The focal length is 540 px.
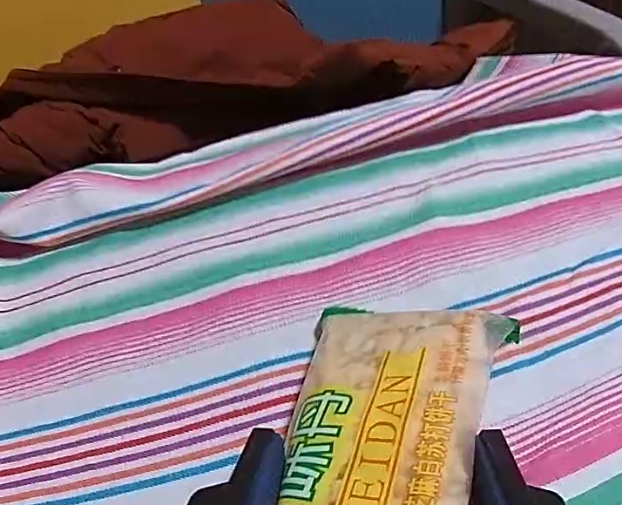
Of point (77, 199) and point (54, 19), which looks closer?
point (77, 199)

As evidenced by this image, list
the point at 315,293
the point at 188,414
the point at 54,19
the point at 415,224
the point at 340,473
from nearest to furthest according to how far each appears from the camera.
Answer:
the point at 340,473, the point at 188,414, the point at 315,293, the point at 415,224, the point at 54,19

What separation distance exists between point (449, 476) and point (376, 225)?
12.9 cm

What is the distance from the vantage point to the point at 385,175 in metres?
0.243

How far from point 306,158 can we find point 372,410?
15.5cm

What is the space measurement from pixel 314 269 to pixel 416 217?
4.9 centimetres

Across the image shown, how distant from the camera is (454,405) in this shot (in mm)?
113

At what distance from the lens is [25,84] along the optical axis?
15.26 inches

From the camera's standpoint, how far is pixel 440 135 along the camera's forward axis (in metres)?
0.261

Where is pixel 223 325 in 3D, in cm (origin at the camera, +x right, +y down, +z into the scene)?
(-3.0, 2.5, 18.3)

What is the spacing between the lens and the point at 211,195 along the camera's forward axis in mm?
242

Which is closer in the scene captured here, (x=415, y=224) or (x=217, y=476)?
(x=217, y=476)

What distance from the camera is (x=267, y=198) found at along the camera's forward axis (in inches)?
9.52

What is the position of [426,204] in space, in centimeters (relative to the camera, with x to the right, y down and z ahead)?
(4.8, -2.1, 22.2)

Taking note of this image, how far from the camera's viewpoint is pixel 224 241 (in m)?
0.221

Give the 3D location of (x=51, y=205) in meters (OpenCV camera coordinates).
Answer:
(-0.122, -0.024, 0.232)

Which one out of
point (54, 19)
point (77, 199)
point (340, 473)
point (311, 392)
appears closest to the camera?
point (340, 473)

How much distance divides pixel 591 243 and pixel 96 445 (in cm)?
19.1

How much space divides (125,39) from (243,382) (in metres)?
0.348

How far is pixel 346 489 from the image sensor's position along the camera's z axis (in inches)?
4.04

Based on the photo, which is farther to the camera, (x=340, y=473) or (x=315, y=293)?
(x=315, y=293)

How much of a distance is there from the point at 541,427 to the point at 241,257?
0.128 m

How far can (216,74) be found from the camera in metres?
0.366
